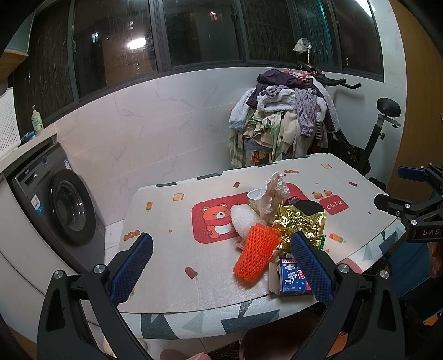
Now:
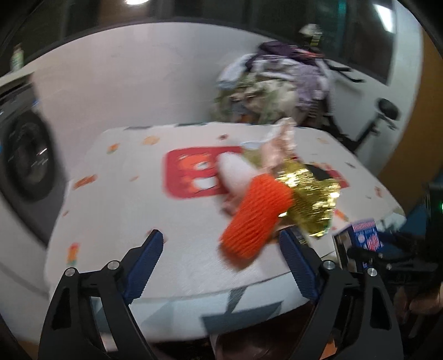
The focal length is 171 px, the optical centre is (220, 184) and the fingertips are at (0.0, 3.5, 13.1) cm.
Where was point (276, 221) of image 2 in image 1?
[271, 254]
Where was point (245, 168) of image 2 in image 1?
[247, 219]
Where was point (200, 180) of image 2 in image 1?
[220, 227]
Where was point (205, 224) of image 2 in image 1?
[225, 260]
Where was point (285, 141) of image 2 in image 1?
[277, 190]
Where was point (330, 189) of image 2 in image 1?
[316, 222]
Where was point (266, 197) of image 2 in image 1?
[258, 240]
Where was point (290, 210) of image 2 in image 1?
[285, 243]
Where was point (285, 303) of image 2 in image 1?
[282, 311]
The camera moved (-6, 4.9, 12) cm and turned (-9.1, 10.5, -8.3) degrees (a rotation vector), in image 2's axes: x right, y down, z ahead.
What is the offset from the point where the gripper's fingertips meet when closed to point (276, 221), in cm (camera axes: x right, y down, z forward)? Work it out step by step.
Same point in image 1: (271, 254)
Lens distortion: small
With the camera's turn undone = (271, 254) rotated by (9.1, -10.5, 8.3) degrees = (229, 226)
Parallax in x = 229 - 276 = -47 px
Pixels from centre = 229 - 220 = 9 px
Depth = (focal length * move right - pixels from centre * move ahead) / parallax = (171 * (-6) - 9 * 12) / (-47) = (-1026 - 108) / (-47) = -1134 / (-47) = 24.1 cm
Right of the camera ~ 8.3 cm
Down from the camera ~ 5.6 cm
From the fingertips = (right, down, depth) - fingertips = (8.3, 5.6, 24.1) - (0.0, 3.5, 13.1) = (8.3, 2.1, 11.0) cm
Between the fingers? no
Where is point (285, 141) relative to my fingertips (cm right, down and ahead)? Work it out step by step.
Same point in image 1: (277, 190)
Lens distortion: too large to triangulate
Estimated depth ~ 30.6 cm
Right of the camera ~ 12.6 cm
Down from the camera ~ -8.3 cm
From the fingertips = (right, down, depth) - fingertips = (12.6, -8.3, 30.6) - (0.0, 3.5, 13.1) = (12.6, -11.8, 17.5) cm
Between the fingers? no
